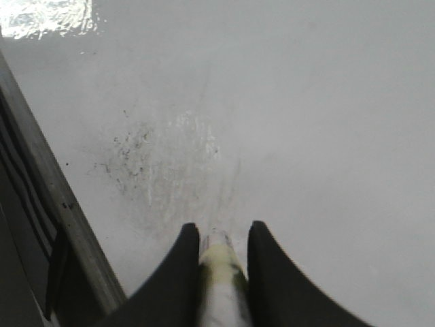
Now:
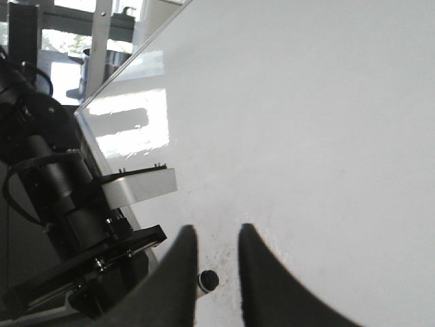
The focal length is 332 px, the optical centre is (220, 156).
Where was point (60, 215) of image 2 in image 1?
moved
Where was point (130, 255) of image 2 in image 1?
moved
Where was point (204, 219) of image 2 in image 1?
[113, 90]
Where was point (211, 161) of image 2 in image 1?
[126, 10]
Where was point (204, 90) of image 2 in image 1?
out of view
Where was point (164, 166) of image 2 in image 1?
moved
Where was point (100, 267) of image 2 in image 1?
moved
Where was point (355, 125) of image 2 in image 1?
out of view
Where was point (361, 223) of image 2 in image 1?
[329, 94]
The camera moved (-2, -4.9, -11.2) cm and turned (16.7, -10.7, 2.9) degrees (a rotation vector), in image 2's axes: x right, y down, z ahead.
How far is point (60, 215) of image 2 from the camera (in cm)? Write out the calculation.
Same point in image 1: it moved, so can't triangulate
Estimated depth ~ 28.8 cm
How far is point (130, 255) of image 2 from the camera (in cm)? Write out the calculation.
Same point in image 1: it moved, so can't triangulate
Estimated depth ~ 29.1 cm
